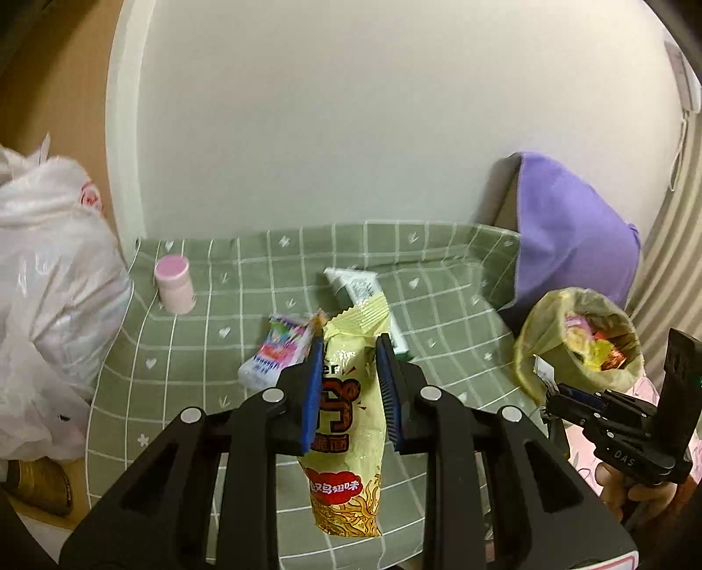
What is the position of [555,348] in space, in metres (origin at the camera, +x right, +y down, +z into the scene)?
(0.307, 0.099, 0.299)

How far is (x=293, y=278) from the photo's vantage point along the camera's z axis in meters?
0.41

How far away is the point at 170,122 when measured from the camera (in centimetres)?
23.8

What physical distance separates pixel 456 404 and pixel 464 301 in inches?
14.47

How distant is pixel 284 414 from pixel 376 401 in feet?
0.17

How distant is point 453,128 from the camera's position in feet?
1.10

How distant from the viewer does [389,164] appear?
0.36 metres

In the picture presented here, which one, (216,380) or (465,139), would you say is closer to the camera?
(216,380)

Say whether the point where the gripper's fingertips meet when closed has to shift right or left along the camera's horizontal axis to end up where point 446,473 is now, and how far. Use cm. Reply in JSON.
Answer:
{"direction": "right", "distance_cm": 2.3}

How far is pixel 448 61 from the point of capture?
26.1cm

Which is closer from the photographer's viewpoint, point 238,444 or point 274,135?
point 238,444

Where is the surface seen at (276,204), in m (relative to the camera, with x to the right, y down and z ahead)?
(-0.100, -0.109, 0.362)

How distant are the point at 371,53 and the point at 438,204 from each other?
0.27 metres

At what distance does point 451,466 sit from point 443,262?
416mm

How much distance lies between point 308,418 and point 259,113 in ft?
1.08

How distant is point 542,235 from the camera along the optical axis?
1.297ft

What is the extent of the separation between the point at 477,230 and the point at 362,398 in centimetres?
38.3

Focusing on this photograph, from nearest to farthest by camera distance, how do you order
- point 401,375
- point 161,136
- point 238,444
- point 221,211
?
point 238,444
point 401,375
point 161,136
point 221,211

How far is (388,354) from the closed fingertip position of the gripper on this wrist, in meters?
0.03

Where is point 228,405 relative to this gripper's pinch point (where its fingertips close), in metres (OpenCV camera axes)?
(-0.127, 0.099, 0.118)

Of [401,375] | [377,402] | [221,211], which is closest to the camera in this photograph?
[401,375]

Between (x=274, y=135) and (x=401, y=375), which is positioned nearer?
(x=401, y=375)

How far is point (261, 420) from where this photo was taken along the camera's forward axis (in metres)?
0.07

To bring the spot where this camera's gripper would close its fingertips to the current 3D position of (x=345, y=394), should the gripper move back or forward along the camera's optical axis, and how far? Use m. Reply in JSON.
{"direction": "back", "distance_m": 0.024}

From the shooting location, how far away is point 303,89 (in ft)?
0.86

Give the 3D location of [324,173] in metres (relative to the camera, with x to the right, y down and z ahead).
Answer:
(-0.030, -0.148, 0.349)

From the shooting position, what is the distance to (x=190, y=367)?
268 millimetres
